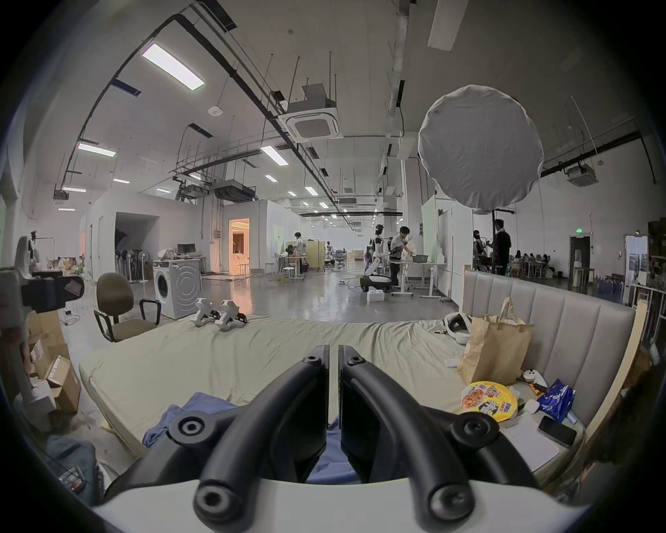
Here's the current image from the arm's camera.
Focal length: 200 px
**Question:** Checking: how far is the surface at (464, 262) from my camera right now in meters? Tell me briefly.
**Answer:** Roughly 2.69 meters.

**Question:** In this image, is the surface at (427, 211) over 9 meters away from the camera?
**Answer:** No.

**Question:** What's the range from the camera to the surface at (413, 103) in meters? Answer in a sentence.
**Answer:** The depth is 3.99 meters.

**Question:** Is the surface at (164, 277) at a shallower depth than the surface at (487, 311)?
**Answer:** No.

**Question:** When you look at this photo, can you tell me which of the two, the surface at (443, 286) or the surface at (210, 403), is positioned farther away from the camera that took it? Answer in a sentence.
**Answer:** The surface at (443, 286) is further.

